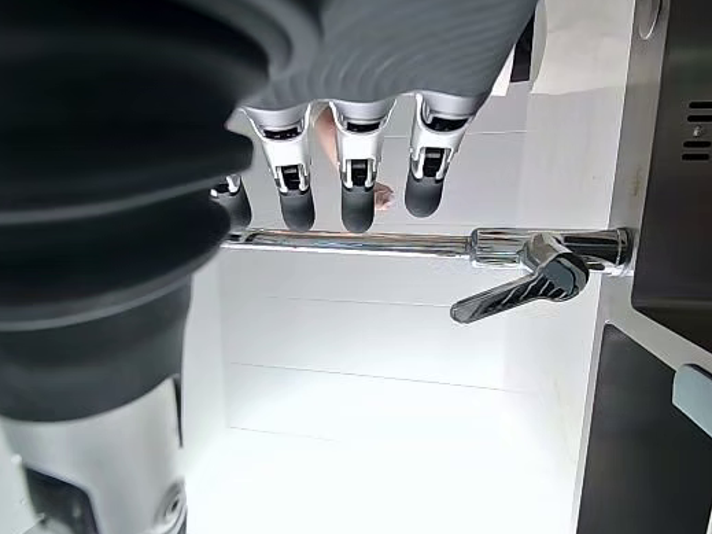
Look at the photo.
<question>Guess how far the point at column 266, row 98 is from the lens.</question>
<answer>Roughly 8.8 centimeters.</answer>
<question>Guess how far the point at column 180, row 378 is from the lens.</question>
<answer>Roughly 7.0 centimeters.</answer>
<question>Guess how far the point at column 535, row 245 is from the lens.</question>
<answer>Roughly 38.3 centimeters.</answer>
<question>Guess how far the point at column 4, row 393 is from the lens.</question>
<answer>Roughly 5.2 centimeters.</answer>
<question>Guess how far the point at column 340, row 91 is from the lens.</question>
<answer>Roughly 9.2 centimeters.</answer>
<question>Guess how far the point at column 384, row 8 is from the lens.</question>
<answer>Roughly 7.1 centimeters.</answer>
